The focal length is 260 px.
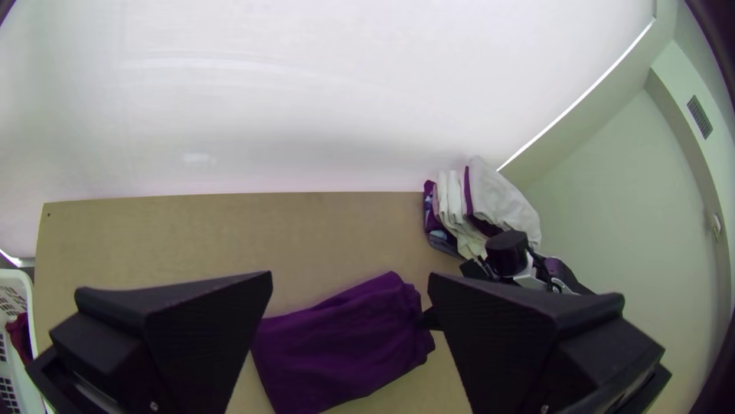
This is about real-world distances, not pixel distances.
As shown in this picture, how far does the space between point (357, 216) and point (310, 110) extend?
25.5cm

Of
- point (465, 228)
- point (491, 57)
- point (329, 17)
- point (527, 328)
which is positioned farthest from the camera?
point (465, 228)

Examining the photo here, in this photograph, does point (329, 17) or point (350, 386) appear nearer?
point (329, 17)

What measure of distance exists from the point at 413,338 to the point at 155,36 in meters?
0.63

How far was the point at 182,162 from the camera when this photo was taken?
41.2cm

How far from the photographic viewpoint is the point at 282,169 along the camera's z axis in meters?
0.54

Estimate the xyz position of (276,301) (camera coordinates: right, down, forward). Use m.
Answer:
(-0.119, 0.147, 0.406)

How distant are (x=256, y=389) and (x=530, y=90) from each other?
929 mm

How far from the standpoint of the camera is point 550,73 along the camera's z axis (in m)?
0.50

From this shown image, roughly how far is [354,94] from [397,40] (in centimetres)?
12.6

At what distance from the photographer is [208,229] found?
1.339 feet

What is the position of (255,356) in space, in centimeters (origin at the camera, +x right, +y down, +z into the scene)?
(-13.6, 21.0, 32.5)

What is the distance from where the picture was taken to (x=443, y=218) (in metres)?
0.62

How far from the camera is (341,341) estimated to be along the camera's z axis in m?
0.40

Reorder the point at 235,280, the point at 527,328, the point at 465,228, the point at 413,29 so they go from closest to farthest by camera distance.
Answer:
the point at 527,328
the point at 235,280
the point at 413,29
the point at 465,228

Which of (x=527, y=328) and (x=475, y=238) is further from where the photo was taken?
(x=475, y=238)

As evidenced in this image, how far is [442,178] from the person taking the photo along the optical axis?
2.286 feet

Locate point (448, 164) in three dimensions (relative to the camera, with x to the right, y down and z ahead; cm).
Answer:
(31.4, -15.1, 78.8)

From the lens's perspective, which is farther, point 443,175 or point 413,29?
point 443,175

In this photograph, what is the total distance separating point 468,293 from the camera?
0.252 ft

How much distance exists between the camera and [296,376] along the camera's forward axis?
1.097 ft

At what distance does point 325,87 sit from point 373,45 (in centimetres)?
10.5

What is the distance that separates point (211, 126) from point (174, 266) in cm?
23.5
